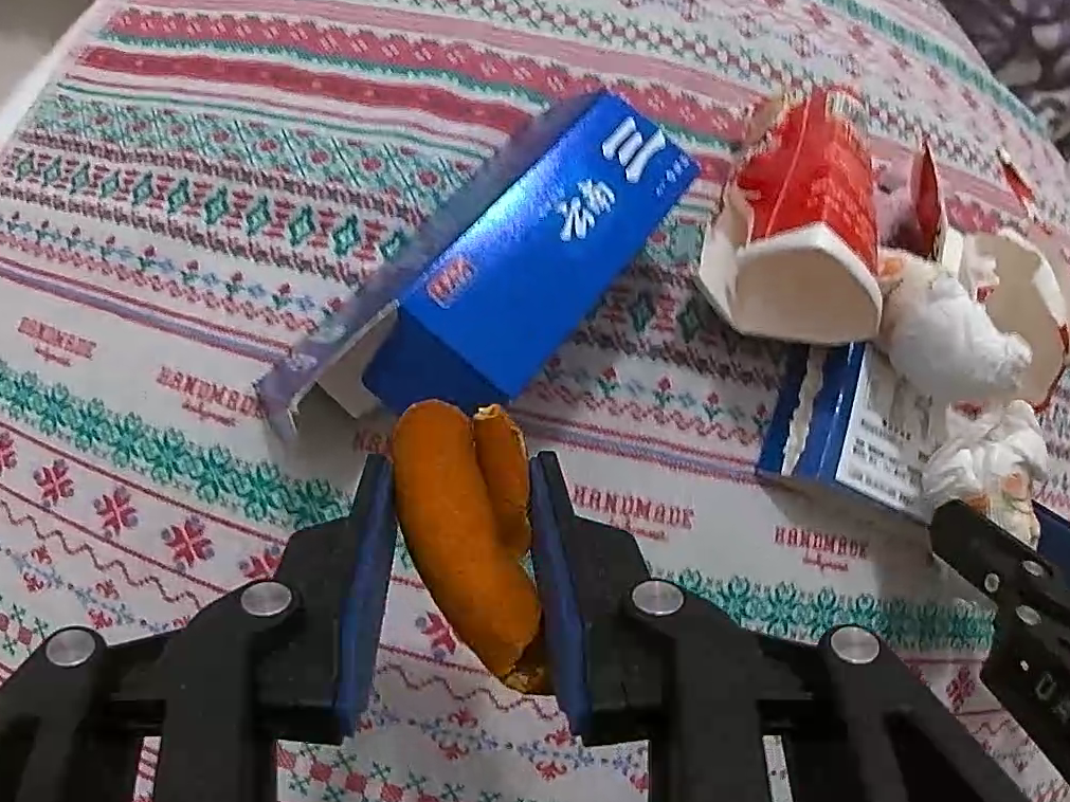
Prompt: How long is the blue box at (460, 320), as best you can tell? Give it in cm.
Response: Probably 13.1 cm.

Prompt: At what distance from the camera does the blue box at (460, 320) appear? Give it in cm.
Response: It's 16.9 cm away.

